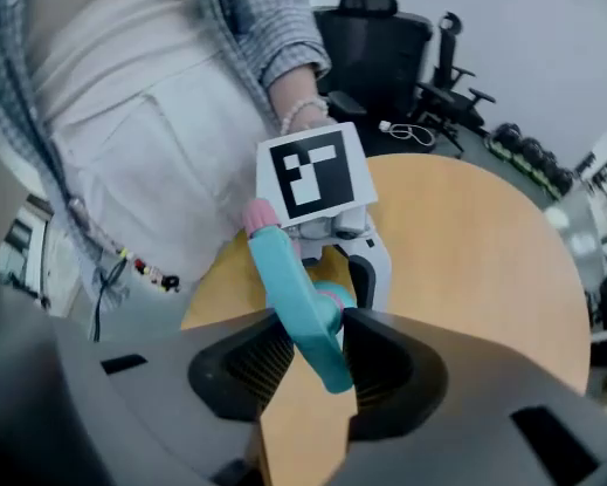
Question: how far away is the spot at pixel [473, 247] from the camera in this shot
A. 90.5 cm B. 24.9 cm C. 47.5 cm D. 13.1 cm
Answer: B. 24.9 cm

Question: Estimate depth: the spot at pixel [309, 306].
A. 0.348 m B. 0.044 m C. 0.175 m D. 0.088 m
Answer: D. 0.088 m

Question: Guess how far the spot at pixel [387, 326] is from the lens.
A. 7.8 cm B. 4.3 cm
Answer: A. 7.8 cm

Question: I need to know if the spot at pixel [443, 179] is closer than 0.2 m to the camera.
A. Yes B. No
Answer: B. No

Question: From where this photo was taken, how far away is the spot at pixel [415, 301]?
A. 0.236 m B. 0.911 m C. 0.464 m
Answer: A. 0.236 m

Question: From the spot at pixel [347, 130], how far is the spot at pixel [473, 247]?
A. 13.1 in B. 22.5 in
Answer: A. 13.1 in

